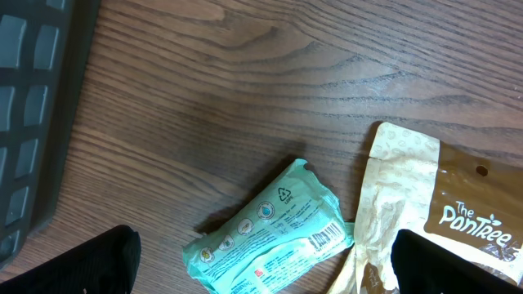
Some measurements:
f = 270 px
Please find the distance between the green packet at [288, 231] and the gripper's fingertips. Reply in plain English.
The separation between the fingertips and the green packet at [288, 231] measures 10.5 centimeters.

Please find the distance between the brown snack bag at [442, 193] and the gripper's fingertips. Reply in plain English.
The separation between the fingertips and the brown snack bag at [442, 193] measures 14.2 centimeters.

